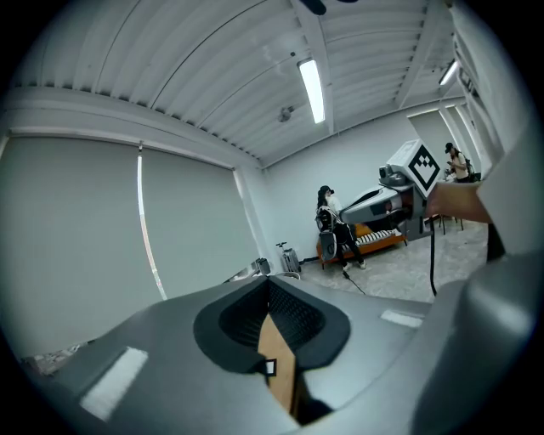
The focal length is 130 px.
Operator: How far is the surface at (362, 131) from me, looking through this camera?
Robot: About 2.45m.
Operator: How far is the surface at (282, 237) from me, looking through this camera?
Robot: About 3.23m.
Operator: How far is the surface at (180, 175) from me, looking through this camera?
Robot: About 1.50m.
Operator: How far is the surface at (264, 121) from me, looking through this camera?
Robot: About 2.01m.
Operator: How far is the surface at (245, 172) from me, looking through this camera?
Robot: About 2.66m.
Operator: How far is the surface at (391, 217) from me, looking through this camera?
Robot: About 0.17m.
Operator: What's the depth to the surface at (287, 234)?
Robot: About 3.36m.
Operator: What's the length of the vector from the surface at (264, 121) to the surface at (245, 172)?
Robot: About 1.09m.
